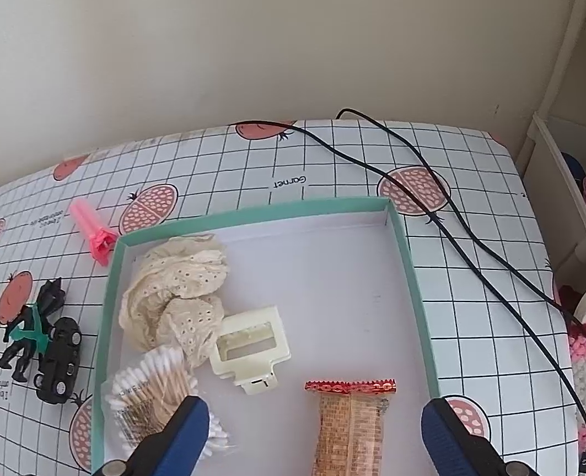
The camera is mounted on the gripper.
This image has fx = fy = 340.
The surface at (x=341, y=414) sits 17.3 cm from the camera.
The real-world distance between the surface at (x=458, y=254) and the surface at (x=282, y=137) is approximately 21.6 cm.
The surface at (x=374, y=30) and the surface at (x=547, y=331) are 35.8 cm apart.
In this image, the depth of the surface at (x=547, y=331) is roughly 20.3 cm.
